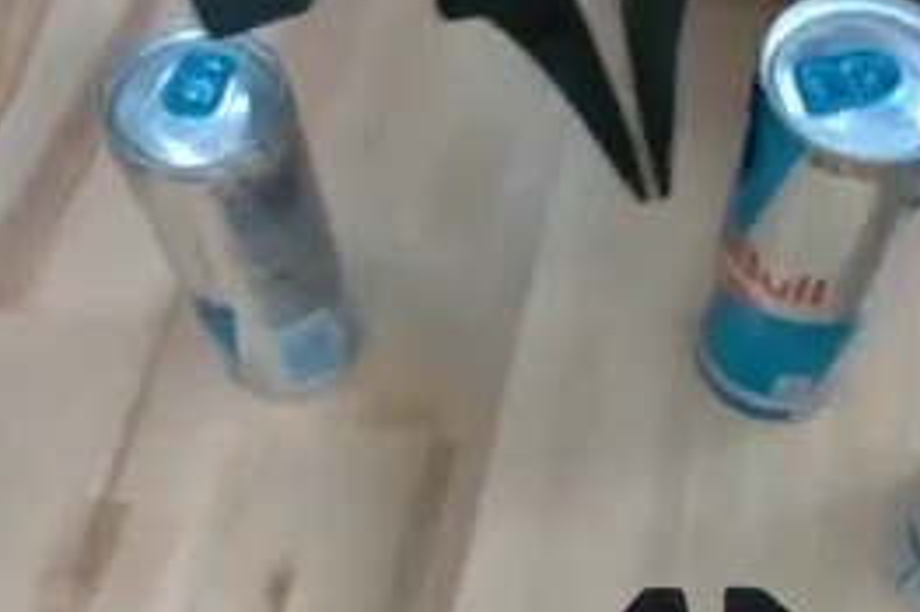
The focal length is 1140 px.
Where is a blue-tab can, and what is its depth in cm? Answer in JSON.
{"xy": [869, 78], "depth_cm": 26.5}
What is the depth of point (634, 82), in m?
0.294
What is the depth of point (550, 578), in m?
0.349
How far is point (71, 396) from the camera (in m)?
0.416
